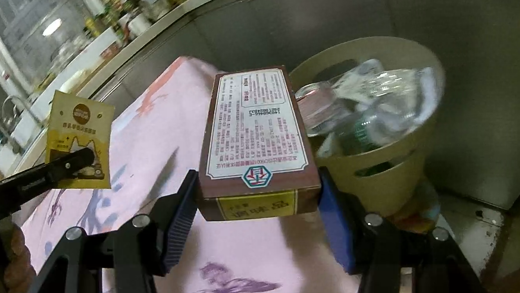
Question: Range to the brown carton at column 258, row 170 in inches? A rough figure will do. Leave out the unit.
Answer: 4

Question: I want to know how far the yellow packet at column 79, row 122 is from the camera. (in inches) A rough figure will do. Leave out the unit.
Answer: 8

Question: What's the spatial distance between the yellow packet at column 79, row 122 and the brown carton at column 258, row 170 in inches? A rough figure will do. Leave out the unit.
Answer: 8

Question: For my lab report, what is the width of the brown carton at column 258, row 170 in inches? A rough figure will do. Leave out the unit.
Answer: 2

